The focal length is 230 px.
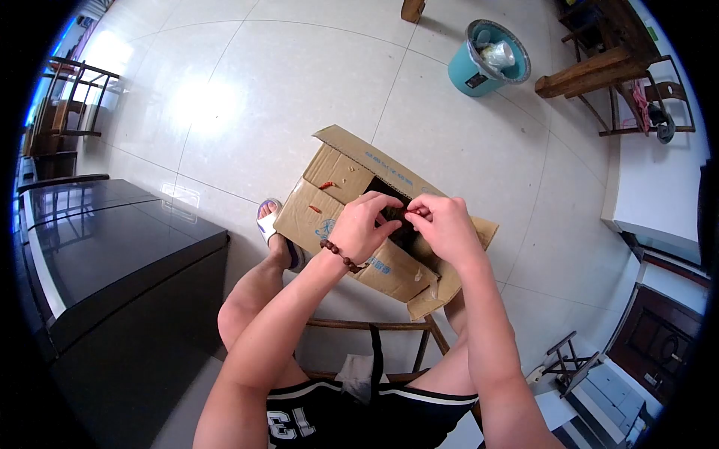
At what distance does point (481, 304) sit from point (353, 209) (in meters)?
0.233

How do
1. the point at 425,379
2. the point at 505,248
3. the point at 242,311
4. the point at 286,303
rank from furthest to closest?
the point at 505,248 > the point at 425,379 > the point at 242,311 > the point at 286,303

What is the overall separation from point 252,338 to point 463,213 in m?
0.340

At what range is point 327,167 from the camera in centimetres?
49.2

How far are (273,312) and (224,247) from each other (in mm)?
654

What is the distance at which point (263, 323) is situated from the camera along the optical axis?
0.263 meters

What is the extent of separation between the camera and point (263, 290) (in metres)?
0.419

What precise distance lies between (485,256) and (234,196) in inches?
33.74

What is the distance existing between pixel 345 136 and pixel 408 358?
3.369 ft

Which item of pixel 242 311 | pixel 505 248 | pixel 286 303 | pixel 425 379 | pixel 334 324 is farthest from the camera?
pixel 505 248

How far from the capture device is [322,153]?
1.588ft

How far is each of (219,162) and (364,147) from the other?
2.192ft

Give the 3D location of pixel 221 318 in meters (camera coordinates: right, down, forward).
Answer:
(-0.236, 0.162, 0.298)

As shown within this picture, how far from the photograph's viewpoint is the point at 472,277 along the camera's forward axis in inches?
11.32

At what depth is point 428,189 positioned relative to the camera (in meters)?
0.461

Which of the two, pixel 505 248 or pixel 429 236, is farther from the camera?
pixel 505 248

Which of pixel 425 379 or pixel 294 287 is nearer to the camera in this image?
pixel 294 287

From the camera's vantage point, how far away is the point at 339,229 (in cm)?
33.6

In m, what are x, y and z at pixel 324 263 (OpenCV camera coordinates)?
(-0.057, 0.062, 0.313)

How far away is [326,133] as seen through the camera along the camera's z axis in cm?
39.2

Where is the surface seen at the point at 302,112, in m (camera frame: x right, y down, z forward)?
(-0.228, -0.391, 0.757)

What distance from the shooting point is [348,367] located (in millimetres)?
458
